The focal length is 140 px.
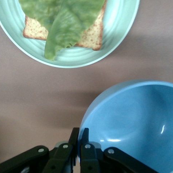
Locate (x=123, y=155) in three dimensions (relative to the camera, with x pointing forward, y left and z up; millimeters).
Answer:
(104, -28, -52)

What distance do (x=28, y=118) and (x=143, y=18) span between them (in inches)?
10.85

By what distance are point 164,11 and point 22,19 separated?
218mm

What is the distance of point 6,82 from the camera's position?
256 mm

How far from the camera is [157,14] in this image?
0.22 m

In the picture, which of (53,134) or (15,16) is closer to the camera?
(15,16)

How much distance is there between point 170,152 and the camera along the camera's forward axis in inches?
6.42

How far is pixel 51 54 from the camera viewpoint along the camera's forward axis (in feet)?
0.69

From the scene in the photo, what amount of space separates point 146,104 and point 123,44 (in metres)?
0.11

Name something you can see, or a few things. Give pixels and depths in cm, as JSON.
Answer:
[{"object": "bowl", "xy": [145, 122], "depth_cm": 18.6}]

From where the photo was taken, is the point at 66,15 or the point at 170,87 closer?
the point at 170,87

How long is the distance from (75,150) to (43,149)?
0.110ft

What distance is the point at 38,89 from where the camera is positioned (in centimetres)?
26.1

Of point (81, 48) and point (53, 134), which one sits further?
point (53, 134)

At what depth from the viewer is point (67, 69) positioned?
24.7 centimetres

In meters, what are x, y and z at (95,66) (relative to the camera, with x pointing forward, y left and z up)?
(0.245, -0.017, 0.034)

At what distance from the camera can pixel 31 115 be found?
0.918 ft

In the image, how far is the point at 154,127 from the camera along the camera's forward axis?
0.18 metres
